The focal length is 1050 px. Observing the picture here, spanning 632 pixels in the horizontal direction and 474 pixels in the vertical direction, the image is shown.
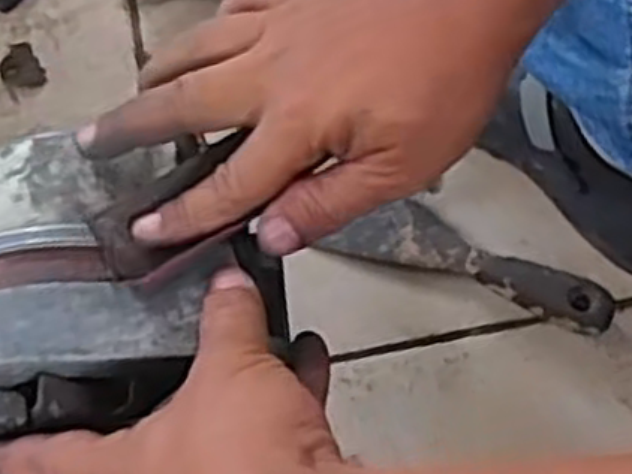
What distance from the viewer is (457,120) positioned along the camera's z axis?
0.363 metres

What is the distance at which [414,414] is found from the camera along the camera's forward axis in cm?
60.8

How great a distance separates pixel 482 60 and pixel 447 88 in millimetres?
15

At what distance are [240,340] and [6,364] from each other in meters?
0.091

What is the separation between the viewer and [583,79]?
52.6cm

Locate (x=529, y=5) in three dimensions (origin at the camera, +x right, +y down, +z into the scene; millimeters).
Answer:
(71, -77, 344)

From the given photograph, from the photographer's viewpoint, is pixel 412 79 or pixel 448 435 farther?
pixel 448 435

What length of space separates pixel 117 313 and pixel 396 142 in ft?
0.395

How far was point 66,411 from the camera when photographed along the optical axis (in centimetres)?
38.5

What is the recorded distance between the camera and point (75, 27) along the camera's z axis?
723mm

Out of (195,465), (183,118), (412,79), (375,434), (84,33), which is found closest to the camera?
(195,465)

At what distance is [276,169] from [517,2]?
104mm

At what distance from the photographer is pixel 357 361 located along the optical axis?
62.2 cm

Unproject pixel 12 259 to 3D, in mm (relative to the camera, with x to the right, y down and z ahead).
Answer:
(-115, 8, 403)

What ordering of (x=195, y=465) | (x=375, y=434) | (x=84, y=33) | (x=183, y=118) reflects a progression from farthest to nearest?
(x=84, y=33)
(x=375, y=434)
(x=183, y=118)
(x=195, y=465)

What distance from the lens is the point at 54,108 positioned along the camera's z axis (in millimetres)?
695

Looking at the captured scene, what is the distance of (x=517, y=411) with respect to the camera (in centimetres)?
61.0

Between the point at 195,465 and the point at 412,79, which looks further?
the point at 412,79

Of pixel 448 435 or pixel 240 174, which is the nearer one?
pixel 240 174

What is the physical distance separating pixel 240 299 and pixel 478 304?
0.949 ft

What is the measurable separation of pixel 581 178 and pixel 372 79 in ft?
0.940

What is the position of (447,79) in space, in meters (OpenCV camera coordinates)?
(0.045, -0.054, 0.355)

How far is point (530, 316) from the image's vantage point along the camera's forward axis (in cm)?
62.8
